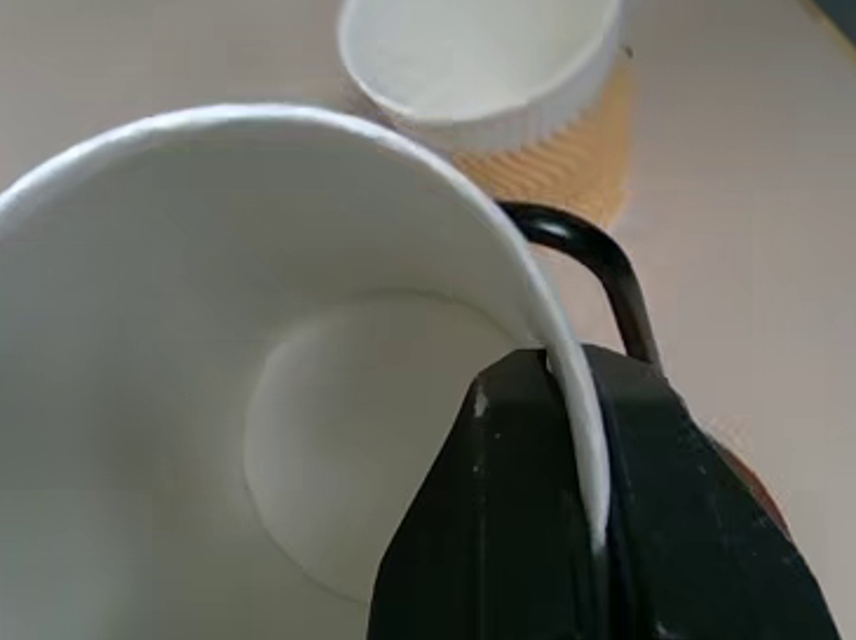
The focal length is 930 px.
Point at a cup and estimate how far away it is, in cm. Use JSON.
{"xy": [481, 22], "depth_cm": 24.5}
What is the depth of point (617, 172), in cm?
26.7
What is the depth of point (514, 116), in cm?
21.6
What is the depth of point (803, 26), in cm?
29.2
